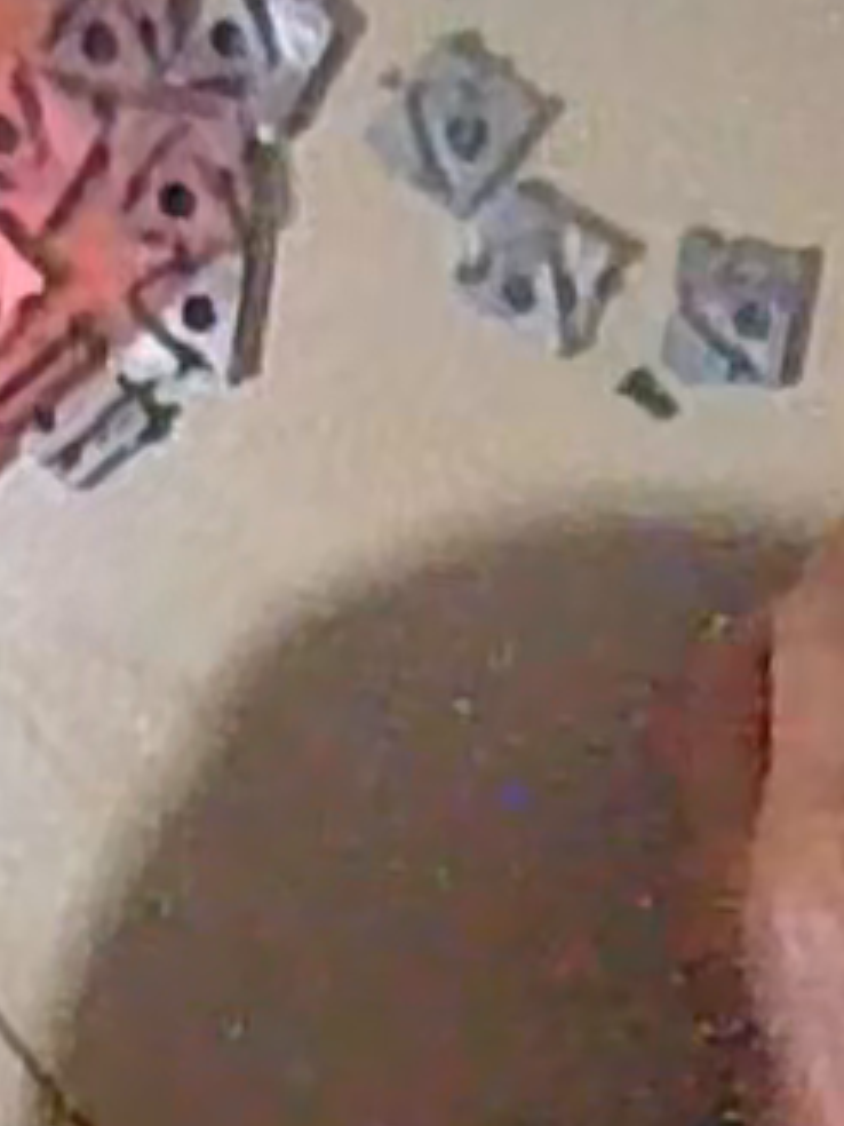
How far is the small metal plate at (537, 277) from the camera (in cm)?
46.1
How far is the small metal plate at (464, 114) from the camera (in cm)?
45.8
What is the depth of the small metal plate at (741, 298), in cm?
46.4
